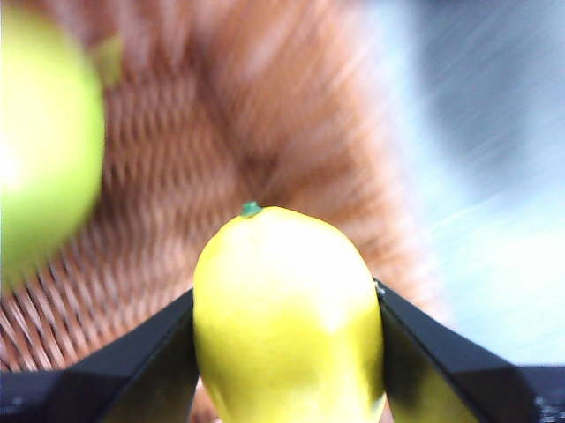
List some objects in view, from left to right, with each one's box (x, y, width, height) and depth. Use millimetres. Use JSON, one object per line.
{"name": "green apple", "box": [0, 4, 104, 289], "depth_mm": 124}
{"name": "brown wicker basket", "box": [0, 0, 434, 371], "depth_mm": 198}

